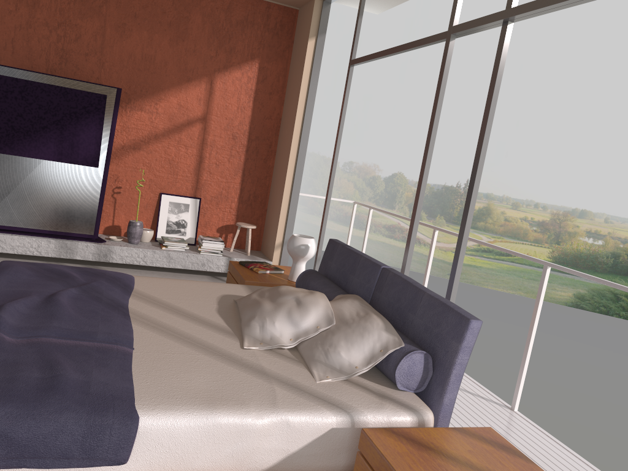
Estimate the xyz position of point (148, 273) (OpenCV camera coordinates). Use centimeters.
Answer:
(-176, 40, 579)

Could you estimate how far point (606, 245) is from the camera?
65.9ft

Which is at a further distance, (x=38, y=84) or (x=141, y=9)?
(x=141, y=9)

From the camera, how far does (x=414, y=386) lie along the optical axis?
2.32 meters

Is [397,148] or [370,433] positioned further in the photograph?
[397,148]

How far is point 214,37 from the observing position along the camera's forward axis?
6.05 metres

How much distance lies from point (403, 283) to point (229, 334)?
0.91m

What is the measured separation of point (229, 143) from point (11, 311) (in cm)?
425

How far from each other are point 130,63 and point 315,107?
60.0ft

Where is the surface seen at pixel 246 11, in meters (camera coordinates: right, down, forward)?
(-0.75, -2.51, 6.11)

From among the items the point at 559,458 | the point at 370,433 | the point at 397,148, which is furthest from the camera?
the point at 397,148

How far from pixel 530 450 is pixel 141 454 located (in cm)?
225

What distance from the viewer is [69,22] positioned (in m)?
5.57

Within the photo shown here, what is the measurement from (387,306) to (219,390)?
1107 millimetres

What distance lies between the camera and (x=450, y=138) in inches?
856

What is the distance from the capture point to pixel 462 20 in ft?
69.8

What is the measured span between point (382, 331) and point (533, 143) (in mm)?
20333

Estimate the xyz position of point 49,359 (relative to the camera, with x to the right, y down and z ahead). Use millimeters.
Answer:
(-947, 445, 1950)

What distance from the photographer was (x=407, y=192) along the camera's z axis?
73.7 feet

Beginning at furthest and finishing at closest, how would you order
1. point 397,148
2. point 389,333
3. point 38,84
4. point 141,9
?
point 397,148, point 141,9, point 38,84, point 389,333

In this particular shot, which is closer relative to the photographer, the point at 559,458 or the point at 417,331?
the point at 417,331

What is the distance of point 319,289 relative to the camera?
10.6 feet

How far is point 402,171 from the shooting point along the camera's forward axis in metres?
22.5
